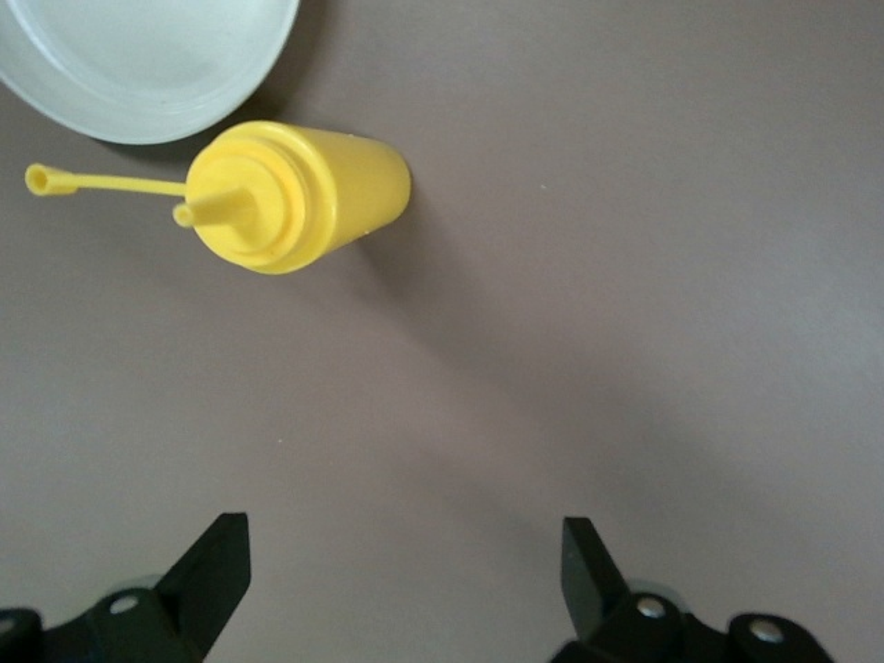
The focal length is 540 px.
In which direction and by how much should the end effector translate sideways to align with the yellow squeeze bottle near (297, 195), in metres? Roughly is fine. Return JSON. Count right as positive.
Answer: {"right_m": -0.03}
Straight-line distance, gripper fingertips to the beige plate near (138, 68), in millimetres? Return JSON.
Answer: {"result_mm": 286}
